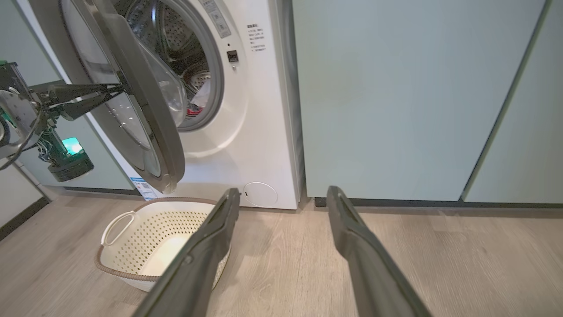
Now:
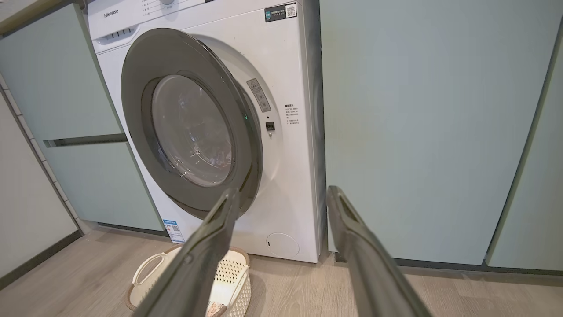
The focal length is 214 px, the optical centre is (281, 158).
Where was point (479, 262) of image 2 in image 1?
[456, 198]
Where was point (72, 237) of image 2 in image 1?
[38, 204]
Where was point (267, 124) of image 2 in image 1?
[229, 54]
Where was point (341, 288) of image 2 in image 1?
[320, 231]
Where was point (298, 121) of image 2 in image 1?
[265, 47]
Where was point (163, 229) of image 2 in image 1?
[133, 187]
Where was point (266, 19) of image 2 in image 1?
out of view
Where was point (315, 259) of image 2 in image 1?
[294, 206]
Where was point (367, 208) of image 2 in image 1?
[347, 149]
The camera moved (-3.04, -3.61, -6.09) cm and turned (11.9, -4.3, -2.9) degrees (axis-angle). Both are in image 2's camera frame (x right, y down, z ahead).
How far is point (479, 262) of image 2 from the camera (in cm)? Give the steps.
Same point in image 1: (456, 198)
Lens distortion: too large to triangulate
Estimated depth ≈ 55.0 cm
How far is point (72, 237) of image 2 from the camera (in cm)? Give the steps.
Same point in image 1: (38, 204)
Lens distortion: too large to triangulate
Estimated depth ≈ 105.1 cm
